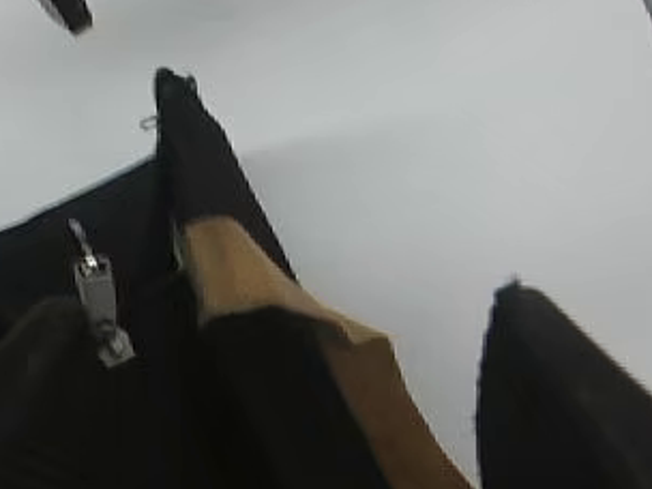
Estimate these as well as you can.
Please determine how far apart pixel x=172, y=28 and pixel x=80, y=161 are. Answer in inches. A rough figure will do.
3
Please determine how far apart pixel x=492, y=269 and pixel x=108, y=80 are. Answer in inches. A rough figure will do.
7
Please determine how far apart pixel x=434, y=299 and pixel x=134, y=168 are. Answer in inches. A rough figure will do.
6
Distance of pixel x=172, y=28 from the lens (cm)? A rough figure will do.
47
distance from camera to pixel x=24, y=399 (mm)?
93
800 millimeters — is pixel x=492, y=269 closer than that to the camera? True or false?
true
